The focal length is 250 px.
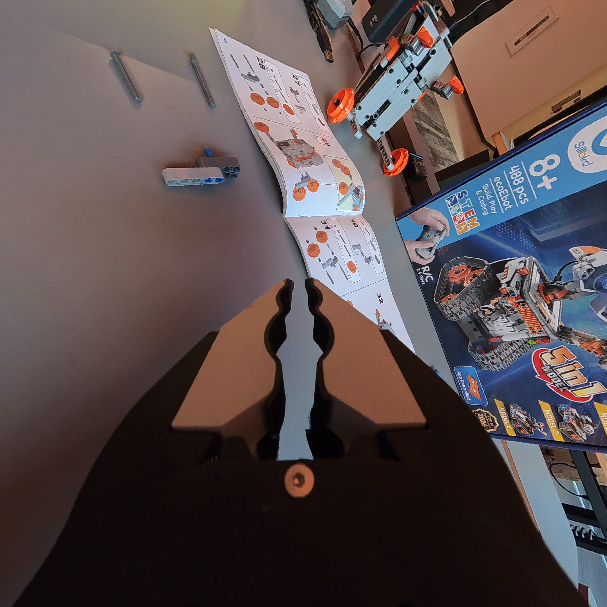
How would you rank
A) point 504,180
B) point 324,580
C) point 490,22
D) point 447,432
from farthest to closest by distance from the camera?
point 490,22
point 504,180
point 447,432
point 324,580

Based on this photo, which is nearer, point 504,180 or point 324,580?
point 324,580

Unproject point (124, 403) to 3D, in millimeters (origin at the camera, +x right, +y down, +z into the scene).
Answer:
(-88, 49, 125)

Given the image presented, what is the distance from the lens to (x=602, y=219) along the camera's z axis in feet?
0.750

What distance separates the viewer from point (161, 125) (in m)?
0.176

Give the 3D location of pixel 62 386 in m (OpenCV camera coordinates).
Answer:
(-0.108, 0.037, 0.114)

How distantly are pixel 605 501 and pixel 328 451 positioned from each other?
214.0 cm

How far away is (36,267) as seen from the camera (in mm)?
118

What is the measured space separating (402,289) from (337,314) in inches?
9.94

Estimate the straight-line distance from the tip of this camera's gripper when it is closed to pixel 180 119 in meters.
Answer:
0.154

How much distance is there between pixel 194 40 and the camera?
21.4cm

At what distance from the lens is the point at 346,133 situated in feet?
1.130

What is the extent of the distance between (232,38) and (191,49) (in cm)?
6.3

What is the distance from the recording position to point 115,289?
13.5 cm

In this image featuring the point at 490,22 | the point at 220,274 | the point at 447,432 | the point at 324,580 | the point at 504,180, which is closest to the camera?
the point at 324,580

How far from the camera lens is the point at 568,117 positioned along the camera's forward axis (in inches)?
9.11

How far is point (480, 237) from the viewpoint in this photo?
0.971ft

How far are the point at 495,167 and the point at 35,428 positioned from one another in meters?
0.411

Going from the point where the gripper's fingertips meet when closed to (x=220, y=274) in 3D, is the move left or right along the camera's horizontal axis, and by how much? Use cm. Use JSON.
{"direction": "left", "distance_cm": 5.5}

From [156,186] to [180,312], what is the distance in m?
0.084

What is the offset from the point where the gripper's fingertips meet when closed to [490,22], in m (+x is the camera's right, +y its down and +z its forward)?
(3.595, -5.393, 4.748)

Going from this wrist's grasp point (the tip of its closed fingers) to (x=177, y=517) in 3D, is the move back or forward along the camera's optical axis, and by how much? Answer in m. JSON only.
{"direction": "back", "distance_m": 0.108}

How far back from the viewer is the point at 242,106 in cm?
22.7

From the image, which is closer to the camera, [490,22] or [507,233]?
[507,233]

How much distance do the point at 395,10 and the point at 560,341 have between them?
1.967 feet

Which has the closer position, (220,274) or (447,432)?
(447,432)

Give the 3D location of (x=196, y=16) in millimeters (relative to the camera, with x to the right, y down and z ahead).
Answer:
(-93, -251, 223)
